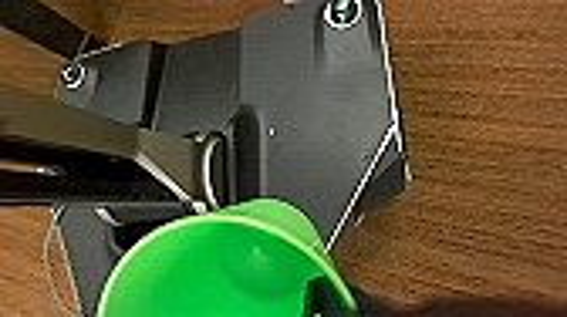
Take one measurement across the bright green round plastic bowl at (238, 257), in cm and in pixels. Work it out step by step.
True size ≈ 8.6 cm
Edge pixels: (123, 257), (329, 257)
Apparent size = 329 − 123 = 206 px
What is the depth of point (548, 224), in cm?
59.1
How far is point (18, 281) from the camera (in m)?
0.958
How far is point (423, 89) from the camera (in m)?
0.681
